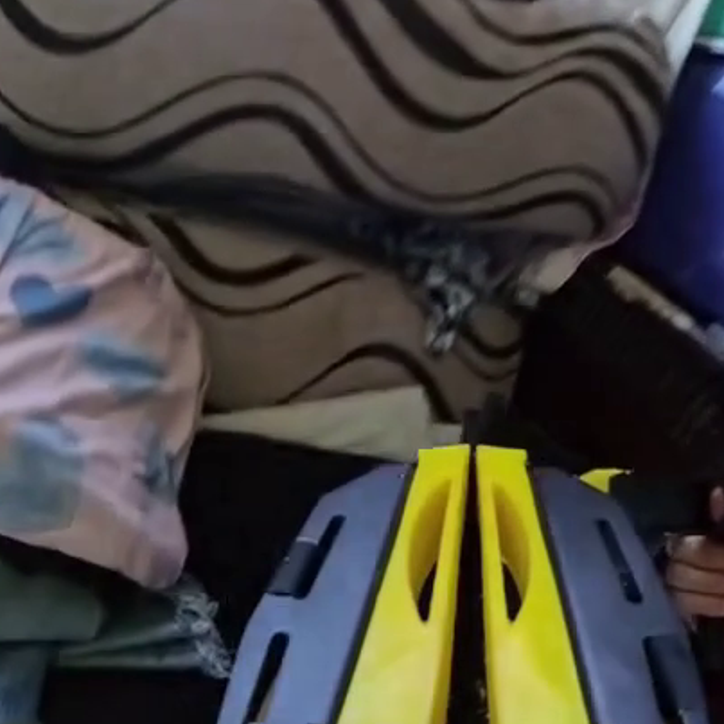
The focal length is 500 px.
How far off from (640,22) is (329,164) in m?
0.486

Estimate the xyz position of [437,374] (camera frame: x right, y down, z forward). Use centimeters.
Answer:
(10.3, 1.6, 68.7)

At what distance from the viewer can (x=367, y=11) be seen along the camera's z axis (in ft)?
1.562

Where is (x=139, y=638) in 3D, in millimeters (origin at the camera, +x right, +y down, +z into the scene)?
(-183, 203, 340)

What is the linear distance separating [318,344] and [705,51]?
2.401 feet

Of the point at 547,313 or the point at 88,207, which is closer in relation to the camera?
the point at 88,207

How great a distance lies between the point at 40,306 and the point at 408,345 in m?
0.440

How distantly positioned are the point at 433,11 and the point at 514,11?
10.4cm

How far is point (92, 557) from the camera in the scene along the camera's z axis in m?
0.320

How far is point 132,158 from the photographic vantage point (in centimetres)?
50.4

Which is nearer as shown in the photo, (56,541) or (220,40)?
(56,541)

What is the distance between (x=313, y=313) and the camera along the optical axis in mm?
619

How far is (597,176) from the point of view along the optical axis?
61.1cm

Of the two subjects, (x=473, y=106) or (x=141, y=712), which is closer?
(x=141, y=712)

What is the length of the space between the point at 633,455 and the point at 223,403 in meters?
0.515

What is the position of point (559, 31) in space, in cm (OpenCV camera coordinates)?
(21.6, -41.6, 52.2)

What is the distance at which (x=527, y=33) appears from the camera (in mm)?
515

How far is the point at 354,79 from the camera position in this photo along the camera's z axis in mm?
506

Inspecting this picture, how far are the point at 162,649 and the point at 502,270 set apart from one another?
632 millimetres

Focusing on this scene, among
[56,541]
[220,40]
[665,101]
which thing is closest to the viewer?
[56,541]

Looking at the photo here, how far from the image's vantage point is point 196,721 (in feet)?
1.068

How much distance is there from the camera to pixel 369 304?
0.645 metres

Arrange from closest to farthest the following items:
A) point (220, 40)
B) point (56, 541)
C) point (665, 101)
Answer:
point (56, 541) → point (220, 40) → point (665, 101)
